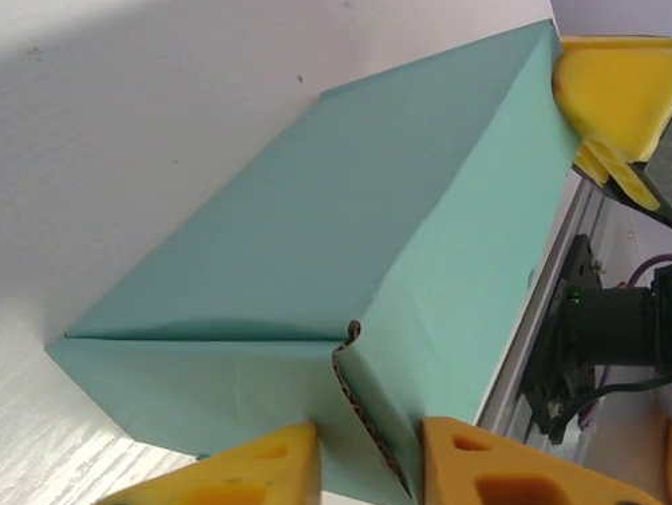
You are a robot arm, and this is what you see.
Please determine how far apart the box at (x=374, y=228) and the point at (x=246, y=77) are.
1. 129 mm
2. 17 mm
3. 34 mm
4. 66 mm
1. 129 mm
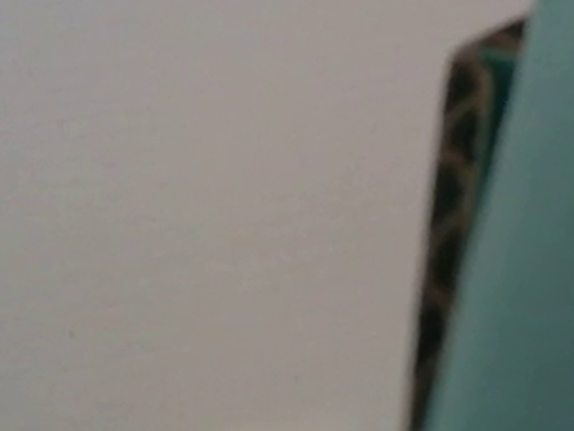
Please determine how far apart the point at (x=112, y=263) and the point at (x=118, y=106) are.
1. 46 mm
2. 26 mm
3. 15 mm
2. 26 mm
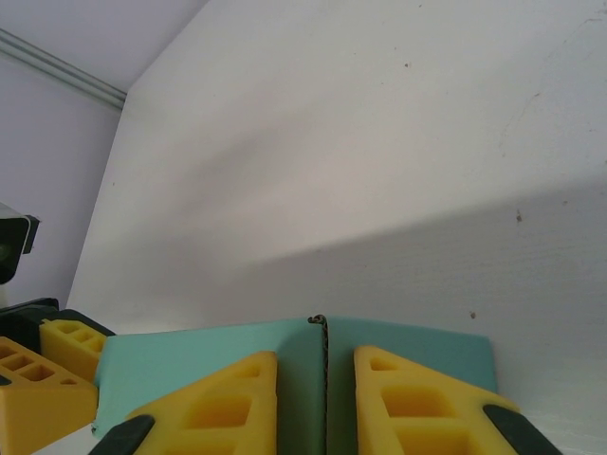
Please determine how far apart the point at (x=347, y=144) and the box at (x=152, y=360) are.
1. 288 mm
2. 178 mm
2. 178 mm
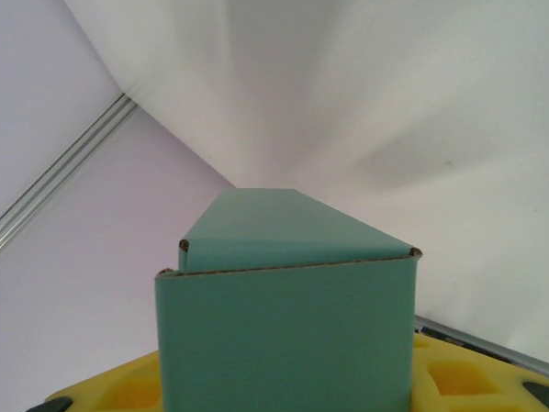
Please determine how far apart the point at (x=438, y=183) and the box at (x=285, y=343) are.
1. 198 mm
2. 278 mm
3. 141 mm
1. 198 mm
